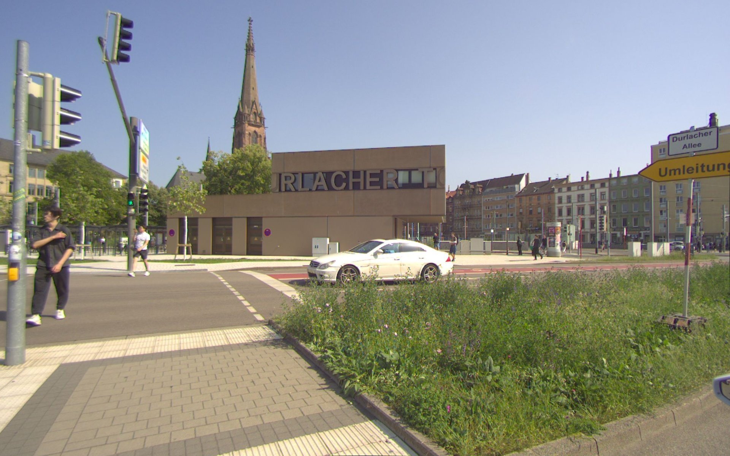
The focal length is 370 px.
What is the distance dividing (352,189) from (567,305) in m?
21.9

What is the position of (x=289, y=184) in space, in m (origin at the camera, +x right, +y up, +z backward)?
(-5.84, 3.30, -27.84)

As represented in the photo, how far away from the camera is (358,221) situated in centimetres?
2681

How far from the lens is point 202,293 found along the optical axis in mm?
8839

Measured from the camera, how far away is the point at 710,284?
9.44 meters

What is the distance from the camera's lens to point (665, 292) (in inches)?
313

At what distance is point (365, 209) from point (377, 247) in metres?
15.7

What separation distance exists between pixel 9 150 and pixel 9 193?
49 cm

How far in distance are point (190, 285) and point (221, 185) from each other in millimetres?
74132

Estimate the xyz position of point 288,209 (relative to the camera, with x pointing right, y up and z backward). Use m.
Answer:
(-5.91, 1.56, -27.90)

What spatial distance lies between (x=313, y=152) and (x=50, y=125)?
77.7 ft

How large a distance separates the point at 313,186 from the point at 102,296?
2001cm

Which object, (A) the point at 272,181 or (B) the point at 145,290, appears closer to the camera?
(B) the point at 145,290

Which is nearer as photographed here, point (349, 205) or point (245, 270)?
point (245, 270)

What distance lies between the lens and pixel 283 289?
9.67m

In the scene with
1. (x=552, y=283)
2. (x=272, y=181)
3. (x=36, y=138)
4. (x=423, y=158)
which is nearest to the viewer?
(x=36, y=138)

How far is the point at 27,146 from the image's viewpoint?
4.40m

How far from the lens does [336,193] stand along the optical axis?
89.2 feet

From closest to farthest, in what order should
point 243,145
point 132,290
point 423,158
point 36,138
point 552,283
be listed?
point 36,138
point 552,283
point 132,290
point 423,158
point 243,145

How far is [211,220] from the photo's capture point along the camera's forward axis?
96.9 ft

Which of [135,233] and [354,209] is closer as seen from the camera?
[135,233]

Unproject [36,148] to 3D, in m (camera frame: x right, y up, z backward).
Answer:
(-3.77, 0.91, -4.27)

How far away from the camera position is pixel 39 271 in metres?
6.16
